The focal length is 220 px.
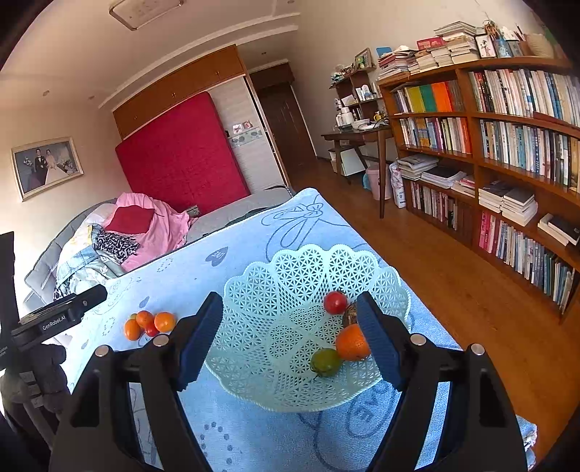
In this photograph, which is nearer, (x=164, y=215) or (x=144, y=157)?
(x=164, y=215)

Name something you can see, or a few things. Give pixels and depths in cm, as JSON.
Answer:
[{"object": "basket", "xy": [286, 283], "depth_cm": 30.1}]

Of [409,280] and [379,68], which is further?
[379,68]

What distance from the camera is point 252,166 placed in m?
3.32

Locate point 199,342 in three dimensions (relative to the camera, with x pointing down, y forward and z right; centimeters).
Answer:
(4.4, 8.2, -3.7)

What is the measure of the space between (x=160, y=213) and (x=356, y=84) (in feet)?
7.67

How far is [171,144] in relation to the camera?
8.989 ft

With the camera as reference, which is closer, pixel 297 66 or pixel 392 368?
pixel 392 368

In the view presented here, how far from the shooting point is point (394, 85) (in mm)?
1238

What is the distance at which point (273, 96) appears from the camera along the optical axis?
15.510 feet

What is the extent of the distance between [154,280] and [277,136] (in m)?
5.27

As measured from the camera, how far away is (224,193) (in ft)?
10.12

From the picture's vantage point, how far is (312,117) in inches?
168.40

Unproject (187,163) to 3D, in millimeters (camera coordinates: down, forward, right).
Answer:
(-1078, 2860, -1436)

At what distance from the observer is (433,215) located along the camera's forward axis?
4.820 feet

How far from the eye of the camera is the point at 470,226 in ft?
3.48

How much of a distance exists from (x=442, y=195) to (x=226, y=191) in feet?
8.83

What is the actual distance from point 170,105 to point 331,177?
285.4 cm
